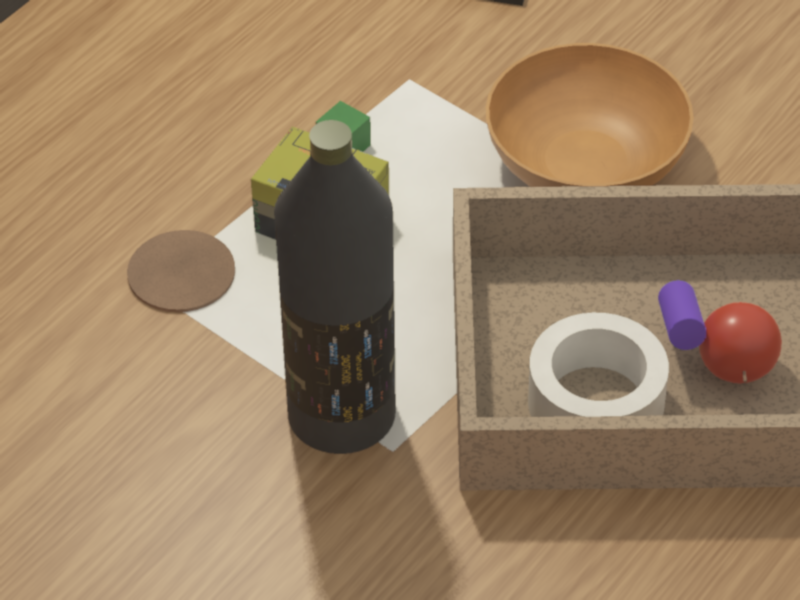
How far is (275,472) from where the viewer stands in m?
1.916

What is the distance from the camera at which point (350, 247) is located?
1754 mm

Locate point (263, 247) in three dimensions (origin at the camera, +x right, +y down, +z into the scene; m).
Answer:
(-0.117, -0.045, 2.079)

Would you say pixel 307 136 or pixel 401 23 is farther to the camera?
pixel 401 23

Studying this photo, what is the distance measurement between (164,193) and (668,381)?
48.0cm

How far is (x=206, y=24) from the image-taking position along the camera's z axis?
227.2 cm

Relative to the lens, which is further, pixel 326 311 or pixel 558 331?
pixel 558 331

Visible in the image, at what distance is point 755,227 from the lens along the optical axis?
2.040 metres

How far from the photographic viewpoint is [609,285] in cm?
204.2

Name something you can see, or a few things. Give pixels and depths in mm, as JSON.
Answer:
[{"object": "bowl", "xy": [588, 117], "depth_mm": 2174}]

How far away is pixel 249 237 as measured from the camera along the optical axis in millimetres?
2087

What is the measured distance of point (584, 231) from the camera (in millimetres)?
2042

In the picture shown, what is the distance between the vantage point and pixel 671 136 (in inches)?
83.77

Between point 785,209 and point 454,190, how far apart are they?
0.278 m

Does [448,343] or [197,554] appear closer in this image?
[197,554]

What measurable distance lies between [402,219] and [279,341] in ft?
0.568

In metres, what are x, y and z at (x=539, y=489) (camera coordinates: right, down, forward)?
(0.110, 0.149, 1.902)

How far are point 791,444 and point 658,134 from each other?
1.272 feet
